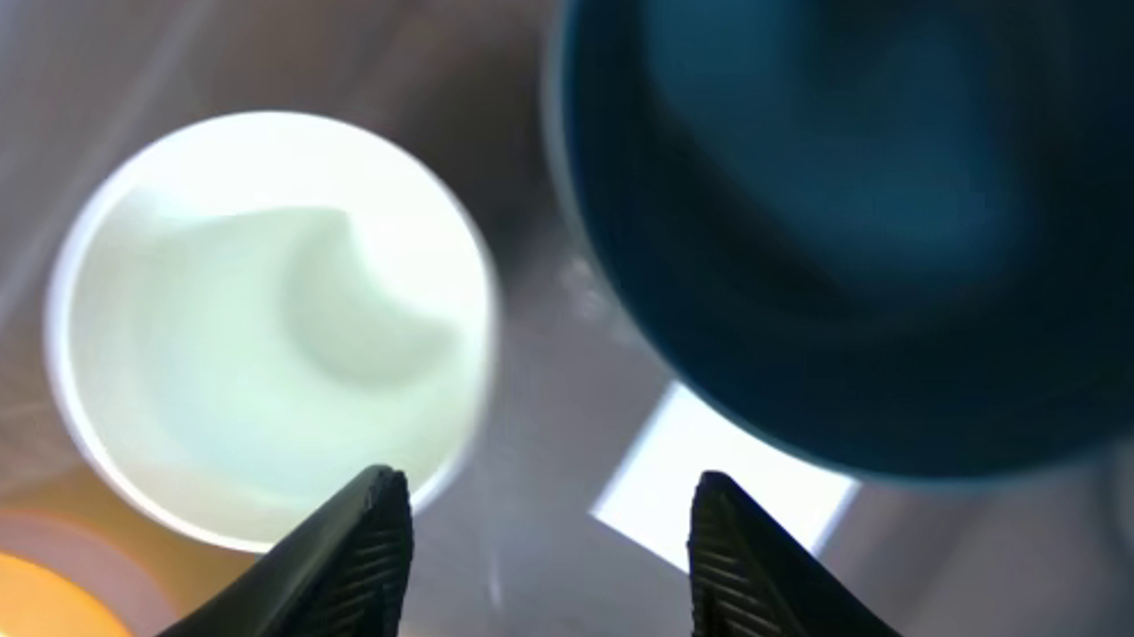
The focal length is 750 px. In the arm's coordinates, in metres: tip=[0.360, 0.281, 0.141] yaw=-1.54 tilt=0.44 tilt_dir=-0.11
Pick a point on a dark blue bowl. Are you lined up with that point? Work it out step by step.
Dark blue bowl: pixel (917, 88)
Where the gripper would land: (513, 367)
Offset right in the image ~ 0.117 m
Offset up in the image ~ 0.085 m
Image right, in the arm's axes = (cos(yaw), sin(yaw)) = (cos(-1.54), sin(-1.54)) = (0.031, -1.000)
Image up, in the arm's axes = (-sin(yaw), cos(yaw)) = (1.000, 0.031)
Move = offset right * image right + offset up * image up = 0.117 * (0.031, -1.000) + 0.085 * (1.000, 0.031) = (0.089, -0.114) m
Target = tip + move = (0.360, 0.281) + (0.089, -0.114) = (0.449, 0.167) m
Length of the move = sqrt(0.089**2 + (-0.114)**2) = 0.145 m
Lined up (within 0.02 m)? 0.145 >= 0.02, so no
